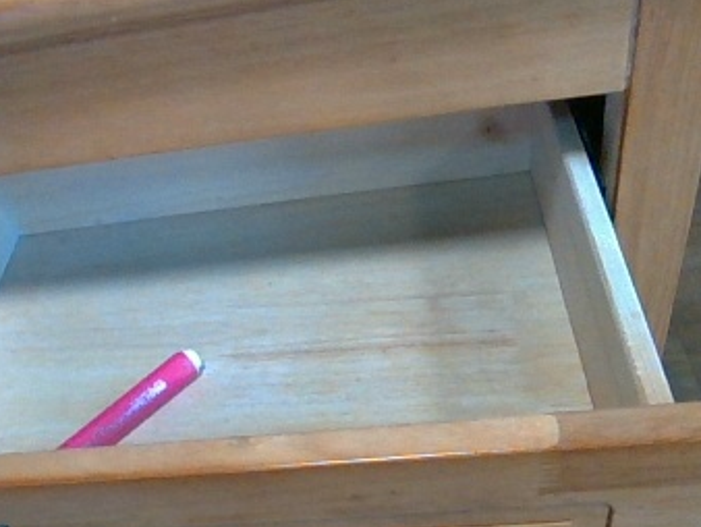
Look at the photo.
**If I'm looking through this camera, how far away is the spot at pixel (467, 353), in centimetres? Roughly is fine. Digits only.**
41

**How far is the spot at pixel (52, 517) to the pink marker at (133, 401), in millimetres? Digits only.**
138

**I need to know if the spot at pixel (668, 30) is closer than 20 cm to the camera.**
no

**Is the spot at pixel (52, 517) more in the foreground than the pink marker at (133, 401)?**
yes

